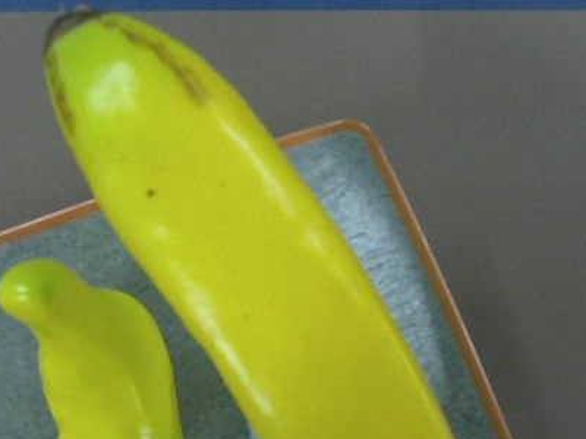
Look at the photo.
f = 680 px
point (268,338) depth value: 12.9 cm.
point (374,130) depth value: 28.0 cm.
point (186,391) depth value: 21.4 cm.
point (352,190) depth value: 21.3 cm.
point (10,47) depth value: 28.8 cm.
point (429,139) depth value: 27.9 cm.
